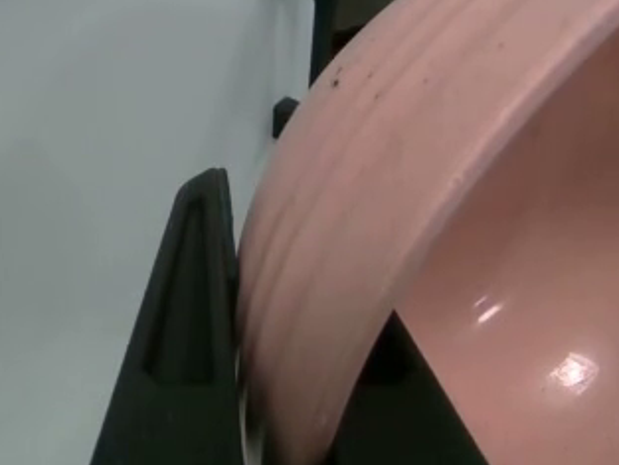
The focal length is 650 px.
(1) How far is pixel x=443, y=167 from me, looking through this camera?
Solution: Maybe 2.7 in.
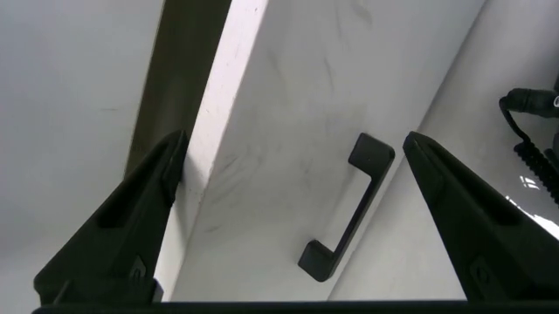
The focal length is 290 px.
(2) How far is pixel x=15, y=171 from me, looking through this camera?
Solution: Maybe 4.1 in.
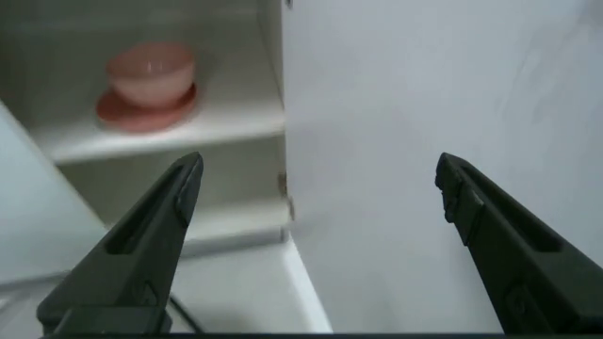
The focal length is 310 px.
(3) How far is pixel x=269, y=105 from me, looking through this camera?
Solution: Maybe 19.7 in.
